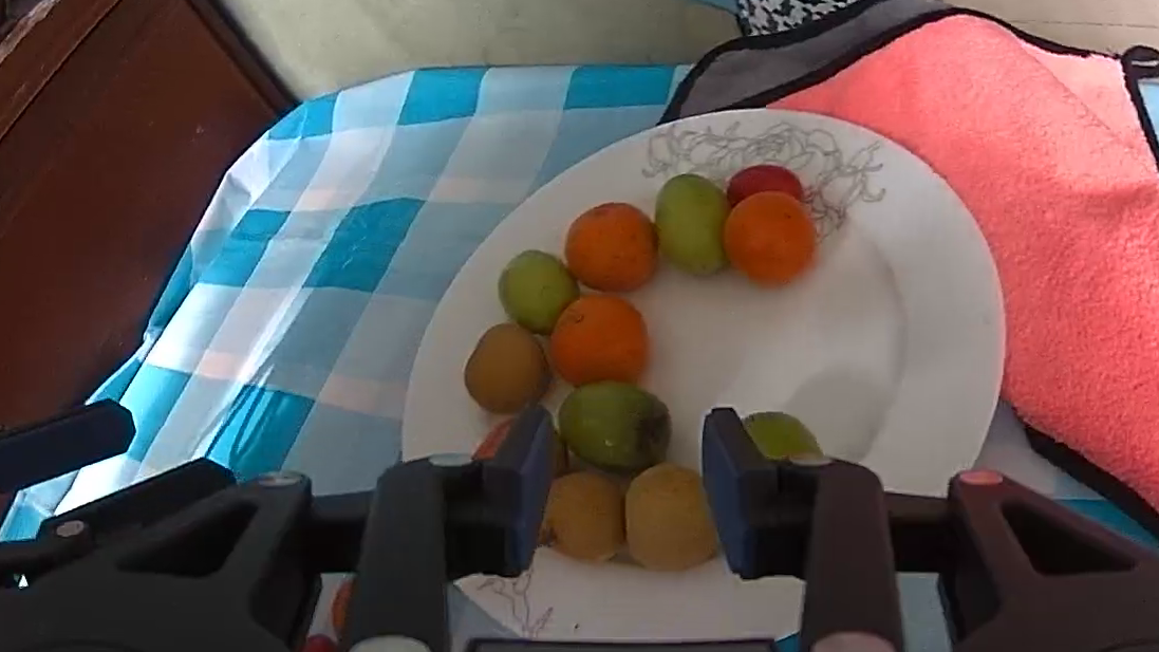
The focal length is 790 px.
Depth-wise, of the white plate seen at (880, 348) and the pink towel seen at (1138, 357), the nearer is the pink towel.
